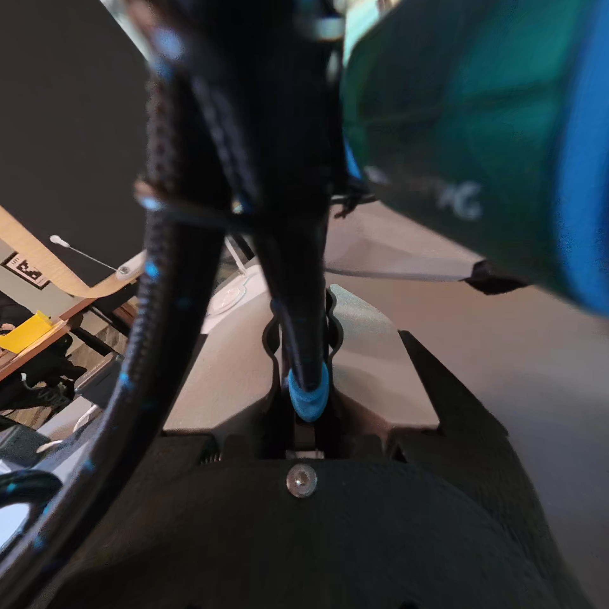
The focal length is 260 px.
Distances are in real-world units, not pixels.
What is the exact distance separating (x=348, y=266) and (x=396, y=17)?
0.05 metres

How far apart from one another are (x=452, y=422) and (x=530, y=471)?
0.446 feet

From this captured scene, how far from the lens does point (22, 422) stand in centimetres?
236.1

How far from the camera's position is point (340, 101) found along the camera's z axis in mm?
55

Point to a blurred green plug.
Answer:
[478,132]

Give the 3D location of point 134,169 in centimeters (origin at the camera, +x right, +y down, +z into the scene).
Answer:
(-25.7, -20.4, 38.8)

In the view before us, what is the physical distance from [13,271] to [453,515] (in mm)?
3227

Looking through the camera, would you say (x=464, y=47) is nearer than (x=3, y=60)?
Yes

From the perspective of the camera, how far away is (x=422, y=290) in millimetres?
288

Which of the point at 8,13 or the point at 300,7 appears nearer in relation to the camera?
the point at 300,7

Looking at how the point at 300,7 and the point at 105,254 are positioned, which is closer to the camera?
the point at 300,7

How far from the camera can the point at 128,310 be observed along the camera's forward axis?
2368 mm

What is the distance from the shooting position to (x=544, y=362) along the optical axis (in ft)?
0.59

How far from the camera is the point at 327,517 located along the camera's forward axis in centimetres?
4.5

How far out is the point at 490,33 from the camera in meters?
0.04

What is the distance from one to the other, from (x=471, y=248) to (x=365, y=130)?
0.03m

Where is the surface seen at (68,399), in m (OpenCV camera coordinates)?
(-1.886, 0.760, 2.037)

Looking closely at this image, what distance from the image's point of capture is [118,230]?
37.8 centimetres
